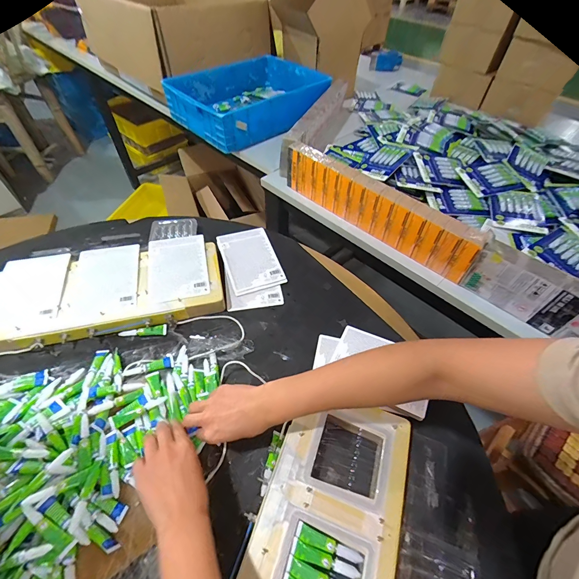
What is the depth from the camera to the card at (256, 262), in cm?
69.5
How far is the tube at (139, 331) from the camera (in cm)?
56.8
